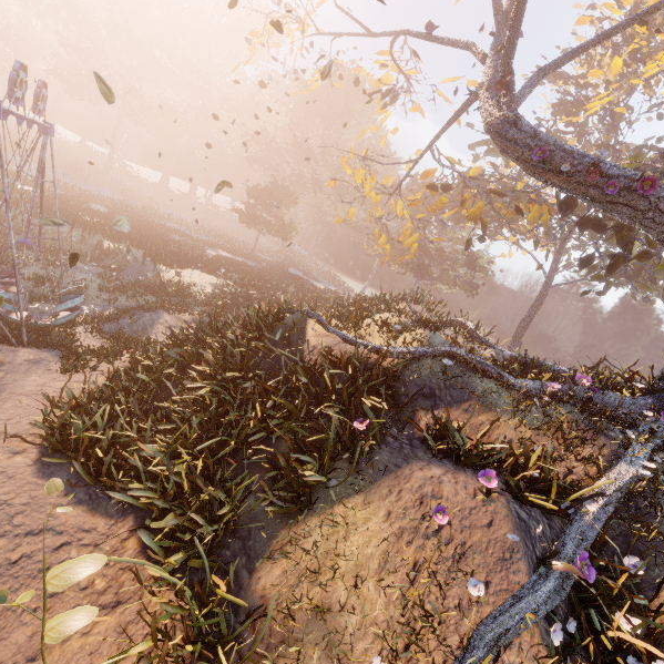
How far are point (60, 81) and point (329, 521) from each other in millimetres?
67310

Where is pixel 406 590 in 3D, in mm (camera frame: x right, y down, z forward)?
(1051, 3676, 5022)

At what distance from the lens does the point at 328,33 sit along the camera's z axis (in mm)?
14953

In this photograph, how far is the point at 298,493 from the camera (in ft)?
20.8

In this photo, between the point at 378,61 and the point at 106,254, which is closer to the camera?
the point at 378,61

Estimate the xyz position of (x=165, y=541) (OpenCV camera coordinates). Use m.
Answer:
(-2.71, 3.41, 5.74)

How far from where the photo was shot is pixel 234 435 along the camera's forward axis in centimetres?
722

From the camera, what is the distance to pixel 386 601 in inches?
196

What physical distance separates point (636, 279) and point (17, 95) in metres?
36.5

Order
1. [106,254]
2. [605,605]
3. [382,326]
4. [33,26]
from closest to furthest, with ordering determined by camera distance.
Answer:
1. [605,605]
2. [382,326]
3. [106,254]
4. [33,26]

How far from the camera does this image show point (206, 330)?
10651 millimetres

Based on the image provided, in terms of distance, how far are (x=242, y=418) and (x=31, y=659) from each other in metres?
4.52

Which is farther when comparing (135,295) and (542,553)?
(135,295)

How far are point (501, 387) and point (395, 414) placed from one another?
2.66 metres

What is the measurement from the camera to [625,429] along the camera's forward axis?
28.2 feet

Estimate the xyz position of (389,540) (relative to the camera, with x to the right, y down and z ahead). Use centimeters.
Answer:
(89, 322, 546)

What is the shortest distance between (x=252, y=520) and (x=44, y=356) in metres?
8.53

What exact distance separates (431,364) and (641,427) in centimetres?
450

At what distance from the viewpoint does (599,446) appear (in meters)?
7.76

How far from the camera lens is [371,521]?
579cm

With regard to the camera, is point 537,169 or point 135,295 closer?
point 537,169

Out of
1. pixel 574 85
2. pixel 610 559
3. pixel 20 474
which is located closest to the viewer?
pixel 610 559

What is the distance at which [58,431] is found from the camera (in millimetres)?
7578
